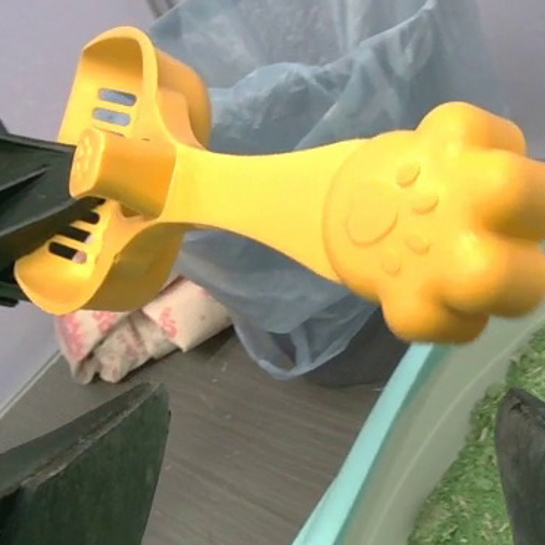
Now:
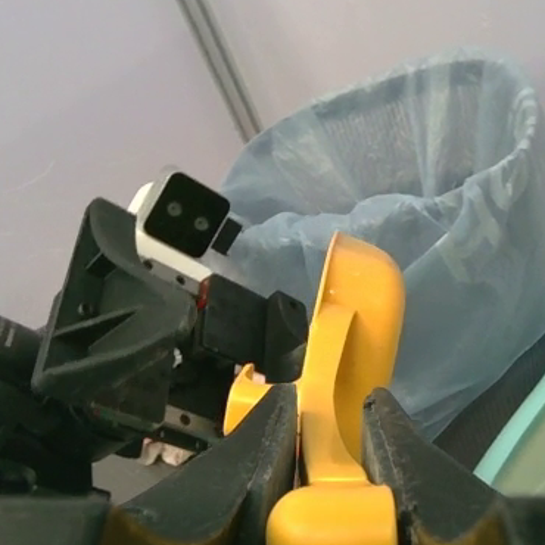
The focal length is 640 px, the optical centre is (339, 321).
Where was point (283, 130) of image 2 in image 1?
[192, 9]
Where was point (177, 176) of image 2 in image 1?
moved
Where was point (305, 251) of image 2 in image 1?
hidden
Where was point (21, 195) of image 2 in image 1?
out of view
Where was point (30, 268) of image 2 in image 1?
out of view
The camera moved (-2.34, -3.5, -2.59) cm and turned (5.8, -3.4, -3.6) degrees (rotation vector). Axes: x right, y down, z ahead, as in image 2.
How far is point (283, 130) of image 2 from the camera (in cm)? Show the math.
Match in image 1: (192, 9)
Lens distortion: small
With the camera's turn undone = (192, 9) rotated by (-5.8, 3.4, 3.6) degrees = (254, 82)
Shift in y = 82 - 130 = -48 px
Pixels from centre = 82 - 321 = -239 px
Depth = (focal length * move down - pixels from centre * move ahead) / shift = (640 * (-3.5) - (-239) * (-2.59)) / (-48) = (-2240 - 619.01) / (-48) = -2859.01 / (-48) = 59.6 cm
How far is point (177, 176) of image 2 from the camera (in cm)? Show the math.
Match in image 1: it moved, so can't triangulate
Depth by eye: about 35.5 cm
